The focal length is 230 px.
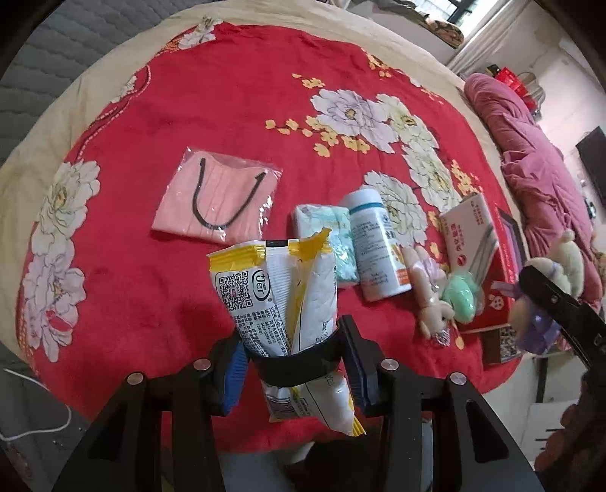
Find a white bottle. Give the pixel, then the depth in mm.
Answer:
[378, 246], 209 mm

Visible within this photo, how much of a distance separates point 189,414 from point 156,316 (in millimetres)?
133

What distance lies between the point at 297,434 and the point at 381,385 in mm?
139

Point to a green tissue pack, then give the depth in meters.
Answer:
[342, 242], 0.195 meters

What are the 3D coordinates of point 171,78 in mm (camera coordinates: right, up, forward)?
(-205, 290, 249)

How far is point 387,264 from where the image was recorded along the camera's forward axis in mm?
204

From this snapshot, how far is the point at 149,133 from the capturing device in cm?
20.9

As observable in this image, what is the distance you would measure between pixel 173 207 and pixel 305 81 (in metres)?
0.334

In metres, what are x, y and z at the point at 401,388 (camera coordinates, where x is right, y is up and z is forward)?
(0.034, -0.042, 0.063)

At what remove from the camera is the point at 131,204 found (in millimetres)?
178

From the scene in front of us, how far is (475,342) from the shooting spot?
25.2 centimetres

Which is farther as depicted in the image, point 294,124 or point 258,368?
point 294,124

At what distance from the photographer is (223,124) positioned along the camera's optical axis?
241 mm

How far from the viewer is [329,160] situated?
0.272 metres

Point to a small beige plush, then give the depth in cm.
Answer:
(430,302), 21.7 cm

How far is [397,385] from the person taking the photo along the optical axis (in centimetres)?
6.5

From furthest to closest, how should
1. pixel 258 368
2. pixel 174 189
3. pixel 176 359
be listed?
pixel 174 189 > pixel 176 359 > pixel 258 368

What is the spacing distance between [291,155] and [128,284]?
21.8 cm

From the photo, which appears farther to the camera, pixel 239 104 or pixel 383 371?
pixel 239 104

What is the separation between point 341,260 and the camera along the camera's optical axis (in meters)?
0.192

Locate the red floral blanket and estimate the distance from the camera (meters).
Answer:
[235, 113], 0.253 meters
